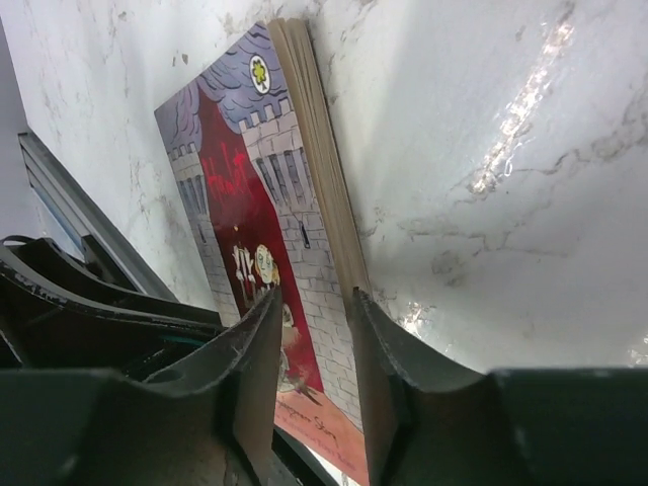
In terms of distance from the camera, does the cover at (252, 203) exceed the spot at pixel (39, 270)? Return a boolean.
false
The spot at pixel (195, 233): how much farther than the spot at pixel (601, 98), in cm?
roughly 15.5 cm
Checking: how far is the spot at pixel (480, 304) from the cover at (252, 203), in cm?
roughly 10.5 cm
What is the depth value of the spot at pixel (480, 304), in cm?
roughly 12.7 cm
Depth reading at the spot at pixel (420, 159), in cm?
roughly 12.5 cm
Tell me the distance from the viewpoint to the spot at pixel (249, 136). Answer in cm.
roughly 16.5 cm
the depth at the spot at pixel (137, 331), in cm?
roughly 17.7 cm
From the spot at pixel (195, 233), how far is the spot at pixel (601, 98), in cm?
roughly 21.1 cm
